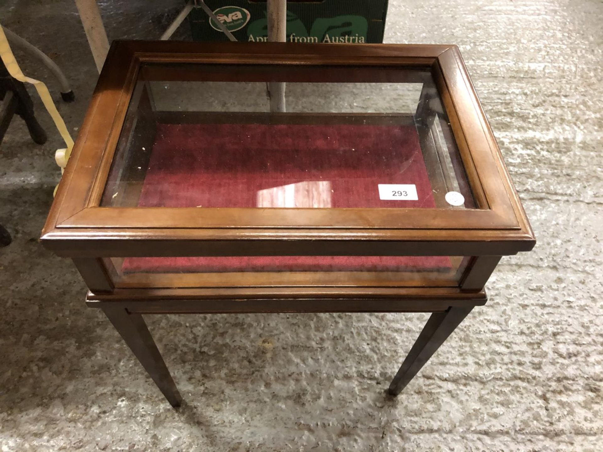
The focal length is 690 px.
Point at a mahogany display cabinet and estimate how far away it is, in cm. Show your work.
Position in the image: (284, 189)
Edges: (60, 185), (515, 193)
Span in pixels = sqrt((515 - 60)^2 + (193 - 185)^2) = 455 px
Real span: about 62.1 cm
Depth = focal length * real span / span in pixels = 690 * 62.1 / 455 = 94.2 cm
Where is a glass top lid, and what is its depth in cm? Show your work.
Position in the image: (285, 140)
Edges: (119, 140), (453, 143)
Span in pixels = sqrt((453 - 119)^2 + (143 - 140)^2) = 334 px
Real span: about 49.8 cm
Depth = focal length * real span / span in pixels = 690 * 49.8 / 334 = 102.9 cm
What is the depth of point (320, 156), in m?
1.024
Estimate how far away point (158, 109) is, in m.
1.023
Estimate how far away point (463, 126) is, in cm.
92.5
